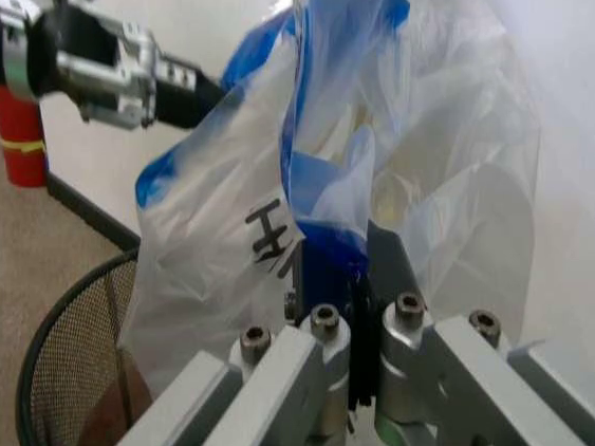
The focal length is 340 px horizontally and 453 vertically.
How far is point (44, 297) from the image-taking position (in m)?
0.707

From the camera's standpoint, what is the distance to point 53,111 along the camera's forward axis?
840mm

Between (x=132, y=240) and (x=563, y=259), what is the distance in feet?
2.597

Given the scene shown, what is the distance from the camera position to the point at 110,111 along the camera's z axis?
0.861ft

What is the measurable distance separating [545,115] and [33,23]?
1.470 feet

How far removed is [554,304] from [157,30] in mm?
654

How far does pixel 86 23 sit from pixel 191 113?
80mm

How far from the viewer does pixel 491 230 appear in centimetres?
38.2

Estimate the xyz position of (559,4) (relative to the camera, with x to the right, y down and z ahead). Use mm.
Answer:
(251, -157, 318)

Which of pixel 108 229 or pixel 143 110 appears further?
pixel 108 229

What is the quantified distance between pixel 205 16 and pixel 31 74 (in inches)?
13.17

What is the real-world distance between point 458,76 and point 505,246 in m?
0.158

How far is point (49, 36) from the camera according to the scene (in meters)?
0.231

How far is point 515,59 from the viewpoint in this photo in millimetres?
346

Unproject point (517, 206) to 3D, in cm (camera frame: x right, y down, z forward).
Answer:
(24.3, -1.4, 37.0)

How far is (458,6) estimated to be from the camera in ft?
1.149

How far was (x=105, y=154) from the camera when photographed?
76.9 centimetres

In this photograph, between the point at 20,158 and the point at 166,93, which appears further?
the point at 20,158

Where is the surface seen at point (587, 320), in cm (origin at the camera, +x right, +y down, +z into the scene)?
(32.4, 8.2, 37.2)

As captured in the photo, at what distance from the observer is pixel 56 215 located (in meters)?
0.904

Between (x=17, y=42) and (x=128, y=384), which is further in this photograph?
(x=128, y=384)

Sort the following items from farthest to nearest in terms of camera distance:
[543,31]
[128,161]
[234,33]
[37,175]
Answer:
[37,175] > [128,161] > [234,33] > [543,31]

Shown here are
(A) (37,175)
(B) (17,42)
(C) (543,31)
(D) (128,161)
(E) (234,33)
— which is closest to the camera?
(B) (17,42)
